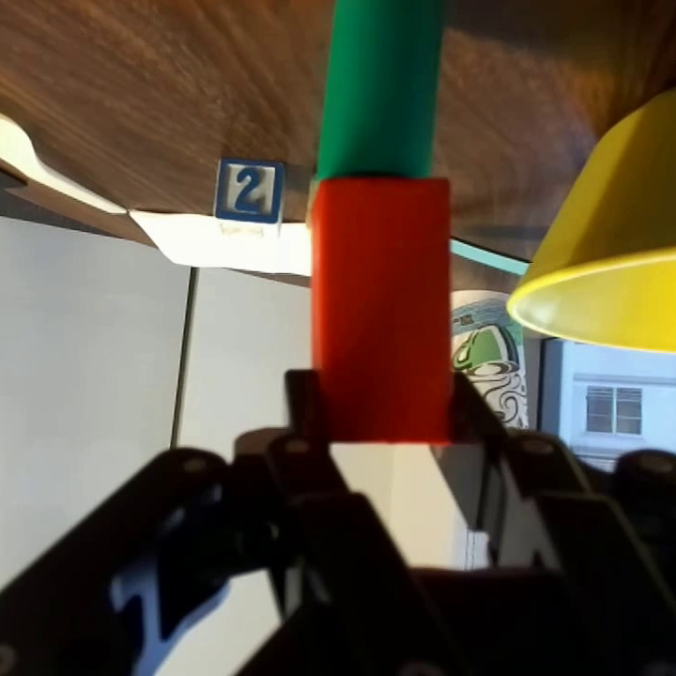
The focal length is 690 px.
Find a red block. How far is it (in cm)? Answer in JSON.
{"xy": [380, 217], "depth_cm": 15.6}
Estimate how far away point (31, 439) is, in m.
1.621
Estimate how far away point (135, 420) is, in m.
1.689
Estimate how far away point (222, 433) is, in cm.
172.5
